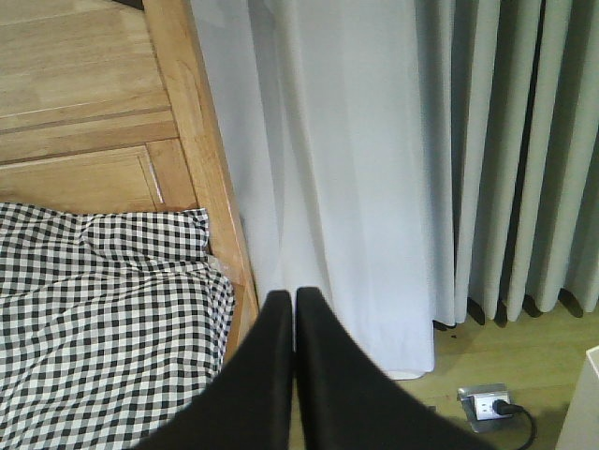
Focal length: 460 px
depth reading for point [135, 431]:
58.4 cm
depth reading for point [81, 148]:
85.7 cm
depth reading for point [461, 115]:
104.1 cm
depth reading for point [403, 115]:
92.1 cm
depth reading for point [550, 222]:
118.3 cm
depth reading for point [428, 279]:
106.0 cm
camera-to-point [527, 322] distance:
133.5 cm
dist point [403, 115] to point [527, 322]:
79.4 cm
